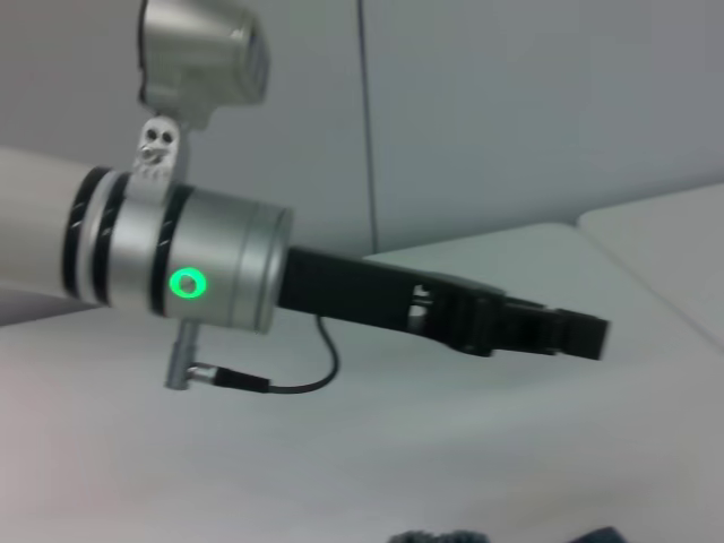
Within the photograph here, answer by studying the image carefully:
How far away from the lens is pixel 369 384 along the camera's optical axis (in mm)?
504

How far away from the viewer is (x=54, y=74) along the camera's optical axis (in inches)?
21.21

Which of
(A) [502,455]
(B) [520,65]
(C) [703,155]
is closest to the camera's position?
(A) [502,455]

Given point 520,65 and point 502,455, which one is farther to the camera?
point 520,65

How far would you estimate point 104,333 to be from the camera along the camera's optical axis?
0.583 m

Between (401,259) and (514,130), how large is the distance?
0.534 ft

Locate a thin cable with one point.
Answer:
(308,388)

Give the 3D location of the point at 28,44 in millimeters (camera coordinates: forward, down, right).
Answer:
(523, -173, -257)

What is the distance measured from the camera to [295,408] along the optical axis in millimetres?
486

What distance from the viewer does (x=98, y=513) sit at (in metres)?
0.421

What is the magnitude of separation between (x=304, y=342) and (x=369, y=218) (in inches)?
6.72

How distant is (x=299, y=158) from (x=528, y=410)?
30.3 centimetres

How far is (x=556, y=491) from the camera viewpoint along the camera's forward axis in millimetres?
411

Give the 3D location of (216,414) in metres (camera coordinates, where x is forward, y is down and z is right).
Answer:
(0.487, 0.100, -0.108)

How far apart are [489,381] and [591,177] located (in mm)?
302

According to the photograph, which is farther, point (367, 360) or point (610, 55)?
point (610, 55)

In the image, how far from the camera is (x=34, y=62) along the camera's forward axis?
531 mm

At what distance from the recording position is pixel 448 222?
692mm
